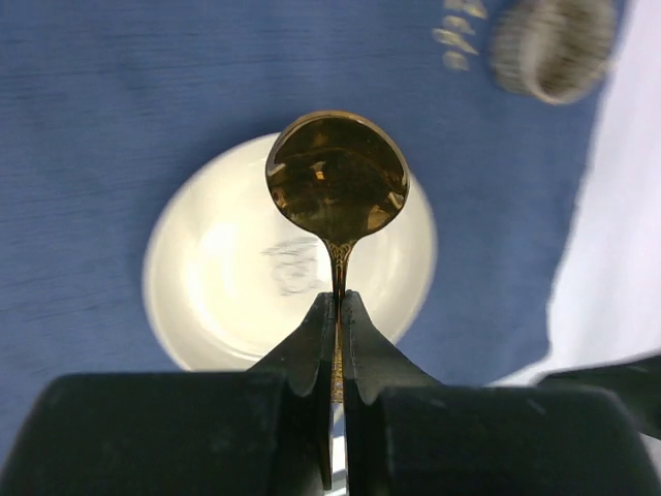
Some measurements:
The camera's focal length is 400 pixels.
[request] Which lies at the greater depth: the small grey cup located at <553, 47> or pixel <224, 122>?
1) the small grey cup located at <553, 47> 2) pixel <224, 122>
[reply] 1
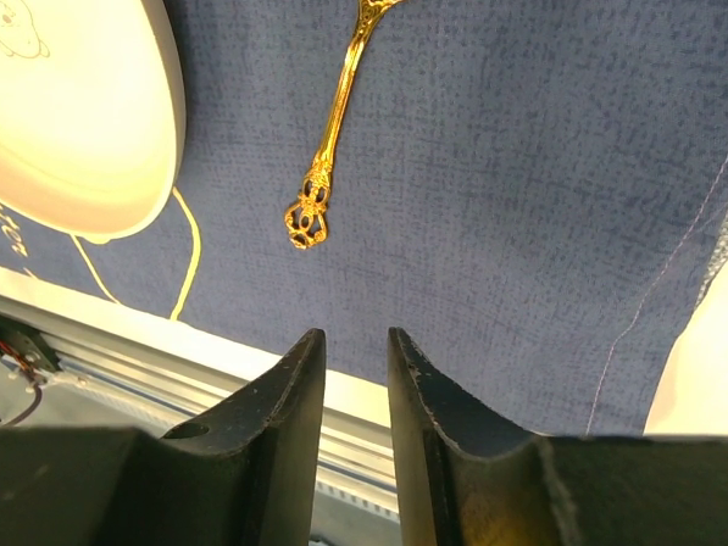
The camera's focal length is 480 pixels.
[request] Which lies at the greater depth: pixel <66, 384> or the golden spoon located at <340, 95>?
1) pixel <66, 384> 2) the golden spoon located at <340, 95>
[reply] 1
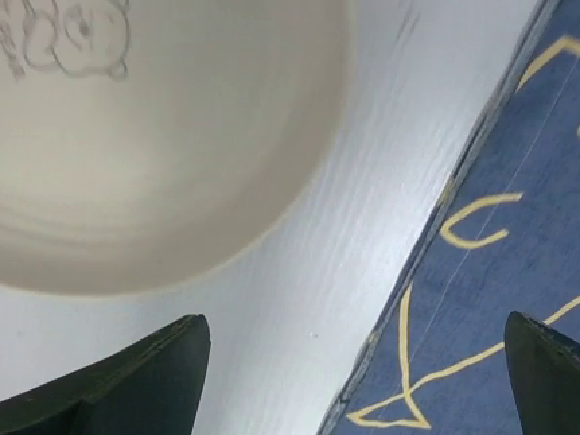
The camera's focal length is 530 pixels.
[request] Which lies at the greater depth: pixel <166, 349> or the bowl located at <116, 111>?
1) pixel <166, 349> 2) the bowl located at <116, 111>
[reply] 2
